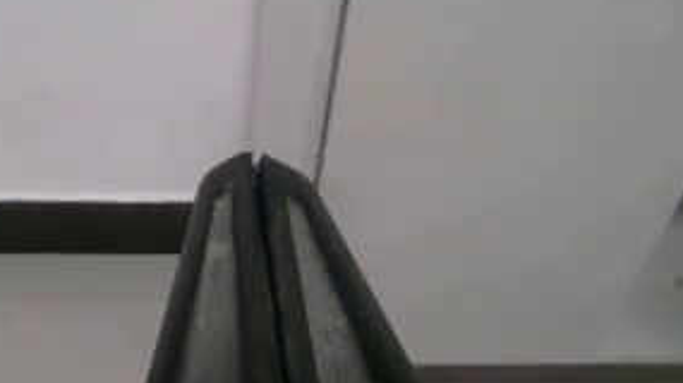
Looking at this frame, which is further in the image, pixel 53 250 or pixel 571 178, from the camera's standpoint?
pixel 53 250

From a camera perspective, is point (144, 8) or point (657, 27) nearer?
point (657, 27)

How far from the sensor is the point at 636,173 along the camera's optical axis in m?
0.58

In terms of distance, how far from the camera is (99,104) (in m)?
0.78

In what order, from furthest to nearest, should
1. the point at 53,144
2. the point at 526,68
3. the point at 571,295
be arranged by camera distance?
the point at 53,144, the point at 571,295, the point at 526,68

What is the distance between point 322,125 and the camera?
0.50 m

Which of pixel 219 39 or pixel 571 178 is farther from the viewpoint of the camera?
pixel 219 39

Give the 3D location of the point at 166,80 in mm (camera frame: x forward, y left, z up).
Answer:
(777, 179, 113)

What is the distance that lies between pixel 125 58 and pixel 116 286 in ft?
0.86

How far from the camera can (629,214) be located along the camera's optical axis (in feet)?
2.00

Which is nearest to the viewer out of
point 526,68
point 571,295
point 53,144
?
point 526,68

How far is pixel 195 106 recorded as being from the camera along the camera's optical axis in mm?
801

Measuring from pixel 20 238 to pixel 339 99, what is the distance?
51.2 cm

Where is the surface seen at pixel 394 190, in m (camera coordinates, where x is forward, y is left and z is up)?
(0.549, -0.033, 0.000)

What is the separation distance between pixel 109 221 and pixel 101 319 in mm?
113

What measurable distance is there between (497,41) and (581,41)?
5.2cm

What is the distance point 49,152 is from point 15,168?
4.4 cm

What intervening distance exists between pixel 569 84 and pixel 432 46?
9.8cm

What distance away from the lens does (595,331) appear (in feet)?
2.29

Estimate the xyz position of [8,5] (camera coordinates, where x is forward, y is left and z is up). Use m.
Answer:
(0.696, 0.314, 0.177)

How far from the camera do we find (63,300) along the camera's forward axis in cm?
82.4

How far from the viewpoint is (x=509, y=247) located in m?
0.61

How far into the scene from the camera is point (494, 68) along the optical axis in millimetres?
504
